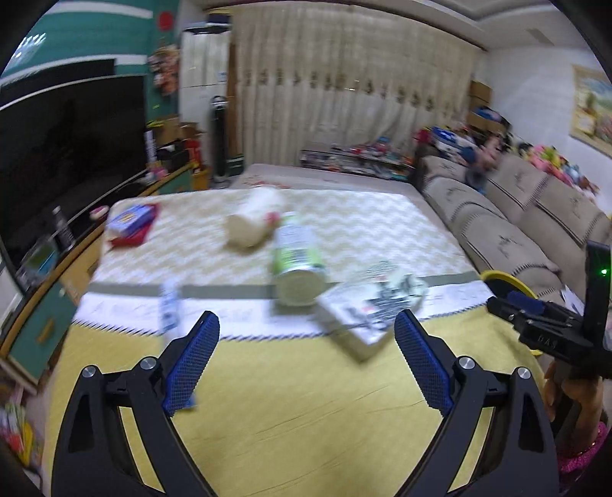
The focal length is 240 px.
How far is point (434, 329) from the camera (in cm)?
23.0
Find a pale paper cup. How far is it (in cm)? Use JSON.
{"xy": [252, 221], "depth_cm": 29.1}
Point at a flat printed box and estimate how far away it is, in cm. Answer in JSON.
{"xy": [359, 320], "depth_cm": 20.1}
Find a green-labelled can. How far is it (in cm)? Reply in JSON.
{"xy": [298, 263], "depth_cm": 22.2}
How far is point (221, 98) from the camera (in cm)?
181.3
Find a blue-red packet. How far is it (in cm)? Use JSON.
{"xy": [132, 223], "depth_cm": 29.9}
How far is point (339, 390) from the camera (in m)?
0.17
